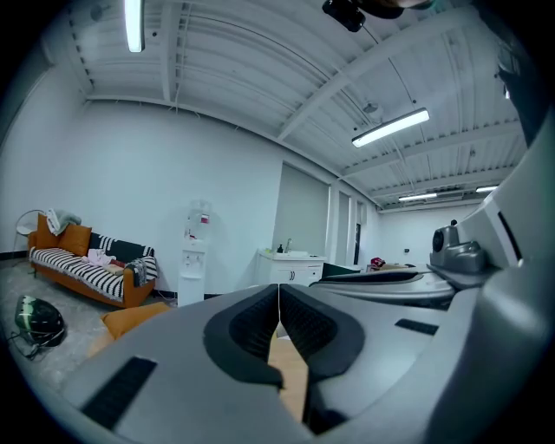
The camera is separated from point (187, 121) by 1.45 metres.
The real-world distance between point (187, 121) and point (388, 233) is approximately 6.01 metres.
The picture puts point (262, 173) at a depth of 2.05 metres.
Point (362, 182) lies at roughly 3.27 metres from the camera.
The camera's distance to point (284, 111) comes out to 1.62 metres.
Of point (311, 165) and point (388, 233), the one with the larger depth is point (388, 233).
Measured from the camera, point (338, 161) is 2.63 metres away.
